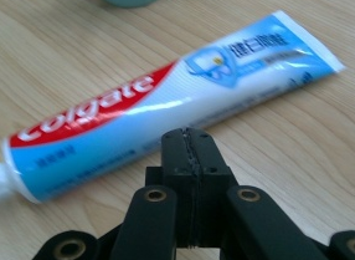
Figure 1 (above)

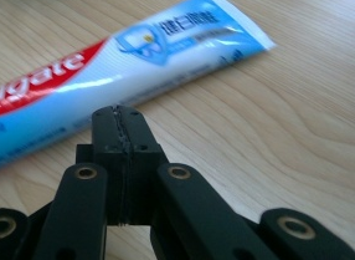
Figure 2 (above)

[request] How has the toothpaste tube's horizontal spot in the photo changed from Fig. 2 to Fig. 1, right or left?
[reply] right
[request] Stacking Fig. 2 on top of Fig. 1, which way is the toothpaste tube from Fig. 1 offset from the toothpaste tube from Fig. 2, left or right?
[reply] right
